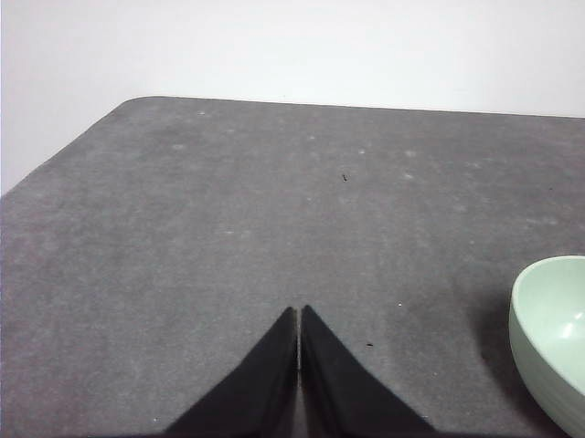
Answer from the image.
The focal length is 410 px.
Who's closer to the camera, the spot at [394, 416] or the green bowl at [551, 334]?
the spot at [394, 416]
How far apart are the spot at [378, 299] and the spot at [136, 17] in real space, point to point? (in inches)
23 in
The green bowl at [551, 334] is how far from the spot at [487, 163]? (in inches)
12 in
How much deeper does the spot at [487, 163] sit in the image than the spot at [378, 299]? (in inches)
9 in
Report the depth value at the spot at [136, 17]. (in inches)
25 in
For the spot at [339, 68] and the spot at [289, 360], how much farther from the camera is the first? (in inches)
23 in
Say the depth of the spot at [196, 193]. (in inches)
17 in
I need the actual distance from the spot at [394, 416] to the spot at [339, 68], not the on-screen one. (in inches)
26 in
